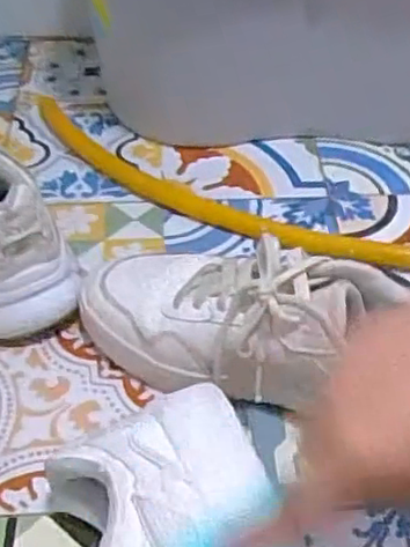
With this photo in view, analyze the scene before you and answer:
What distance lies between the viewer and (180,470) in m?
0.39

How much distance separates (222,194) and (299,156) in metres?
0.09

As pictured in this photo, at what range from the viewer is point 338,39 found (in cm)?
70.6

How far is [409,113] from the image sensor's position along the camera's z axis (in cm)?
80.1

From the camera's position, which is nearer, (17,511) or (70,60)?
(17,511)

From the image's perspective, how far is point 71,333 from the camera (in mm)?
573

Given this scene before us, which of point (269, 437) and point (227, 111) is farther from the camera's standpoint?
point (227, 111)

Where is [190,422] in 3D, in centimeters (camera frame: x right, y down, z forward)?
(-0.8, 8.2, 41.7)

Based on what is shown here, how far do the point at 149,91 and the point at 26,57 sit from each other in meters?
0.17

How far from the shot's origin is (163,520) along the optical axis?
373mm

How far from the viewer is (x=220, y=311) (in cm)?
48.3

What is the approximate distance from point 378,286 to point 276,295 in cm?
7.6

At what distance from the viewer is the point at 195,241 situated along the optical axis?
645 mm

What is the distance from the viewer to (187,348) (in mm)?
500

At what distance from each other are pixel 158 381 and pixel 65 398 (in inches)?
2.59

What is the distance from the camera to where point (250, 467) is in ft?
1.27

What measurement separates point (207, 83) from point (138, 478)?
0.47 metres

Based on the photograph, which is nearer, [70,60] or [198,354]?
[198,354]

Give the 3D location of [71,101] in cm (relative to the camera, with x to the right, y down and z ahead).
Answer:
(-13.5, -17.5, 78.6)

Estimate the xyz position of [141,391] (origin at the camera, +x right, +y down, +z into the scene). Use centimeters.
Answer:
(-4.4, 8.3, 53.3)

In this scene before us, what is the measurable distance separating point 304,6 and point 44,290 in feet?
1.10
